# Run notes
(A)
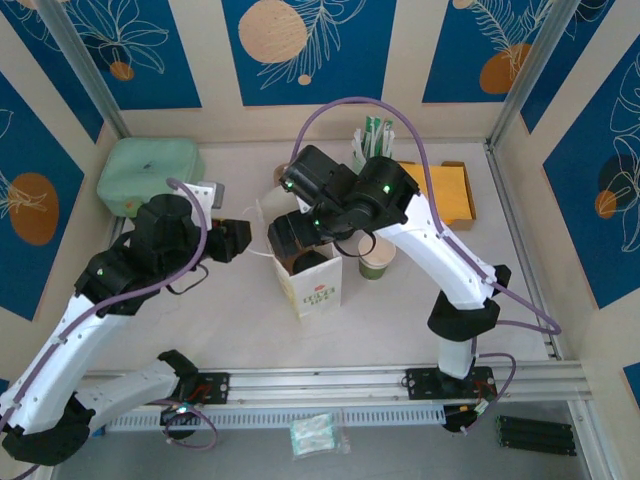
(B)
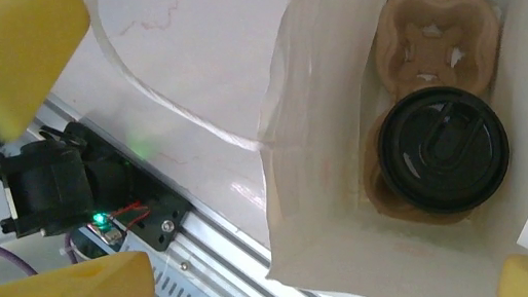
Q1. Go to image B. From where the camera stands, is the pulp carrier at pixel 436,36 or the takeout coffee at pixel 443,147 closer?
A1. The takeout coffee.

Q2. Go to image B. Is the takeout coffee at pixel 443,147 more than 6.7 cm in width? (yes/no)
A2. Yes.

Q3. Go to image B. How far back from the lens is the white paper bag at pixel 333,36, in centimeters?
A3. 25.1 cm.

